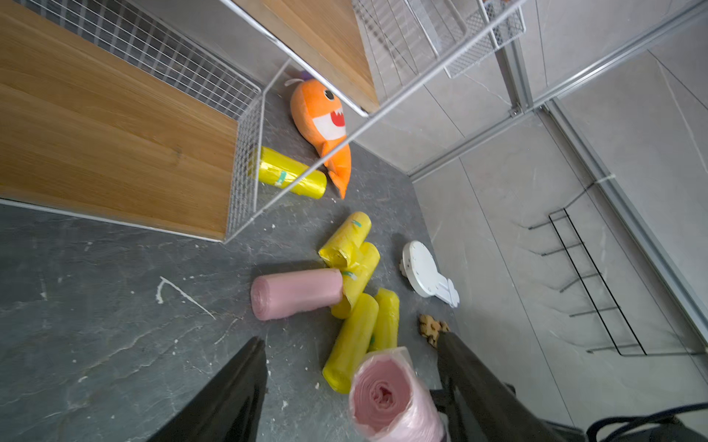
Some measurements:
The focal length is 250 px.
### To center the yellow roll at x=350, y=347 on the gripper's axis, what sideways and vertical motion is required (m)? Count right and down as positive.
[-0.004, 0.231]

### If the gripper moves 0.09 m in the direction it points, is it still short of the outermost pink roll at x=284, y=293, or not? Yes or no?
yes

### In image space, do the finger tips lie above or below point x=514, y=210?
below

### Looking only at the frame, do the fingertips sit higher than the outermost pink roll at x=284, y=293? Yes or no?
no

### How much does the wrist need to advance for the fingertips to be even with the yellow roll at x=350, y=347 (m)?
0.168

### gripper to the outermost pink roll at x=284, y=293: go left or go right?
left

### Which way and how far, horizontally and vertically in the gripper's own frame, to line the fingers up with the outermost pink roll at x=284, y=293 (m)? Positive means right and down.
[-0.085, 0.134]

